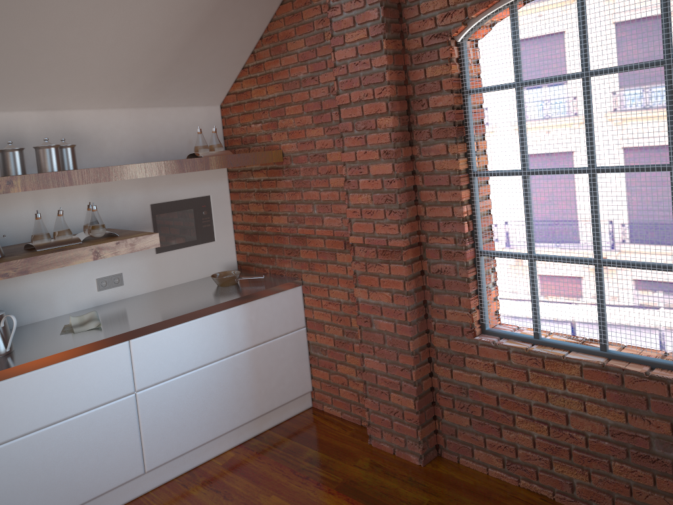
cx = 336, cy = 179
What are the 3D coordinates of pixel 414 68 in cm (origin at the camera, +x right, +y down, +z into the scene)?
(40, -57, 294)

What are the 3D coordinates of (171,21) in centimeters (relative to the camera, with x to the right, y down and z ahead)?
(-93, -89, 327)

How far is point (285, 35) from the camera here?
3.61 metres

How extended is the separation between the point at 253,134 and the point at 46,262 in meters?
1.63

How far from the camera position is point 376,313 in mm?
3123

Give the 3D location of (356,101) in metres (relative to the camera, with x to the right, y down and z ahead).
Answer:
(0.11, -0.41, 3.06)

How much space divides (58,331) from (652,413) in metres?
2.85

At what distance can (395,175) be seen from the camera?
293cm

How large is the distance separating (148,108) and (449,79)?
6.74 feet

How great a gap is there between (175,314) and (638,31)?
15.6 ft

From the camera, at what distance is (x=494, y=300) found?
9.91 feet

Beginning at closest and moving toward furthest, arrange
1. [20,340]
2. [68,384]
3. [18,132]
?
[68,384] < [20,340] < [18,132]

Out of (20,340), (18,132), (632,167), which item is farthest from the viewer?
(18,132)

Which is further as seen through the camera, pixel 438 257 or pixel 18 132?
pixel 18 132

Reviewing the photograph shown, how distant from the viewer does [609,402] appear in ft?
7.95

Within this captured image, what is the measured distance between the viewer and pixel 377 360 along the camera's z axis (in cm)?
317

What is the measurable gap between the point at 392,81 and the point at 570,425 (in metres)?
1.79

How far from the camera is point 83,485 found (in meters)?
2.78

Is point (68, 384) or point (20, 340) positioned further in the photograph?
point (20, 340)

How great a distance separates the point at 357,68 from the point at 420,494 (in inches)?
83.8

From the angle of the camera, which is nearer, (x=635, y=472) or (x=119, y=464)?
(x=635, y=472)

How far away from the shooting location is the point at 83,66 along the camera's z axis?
127 inches

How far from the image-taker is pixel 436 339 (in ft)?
9.95
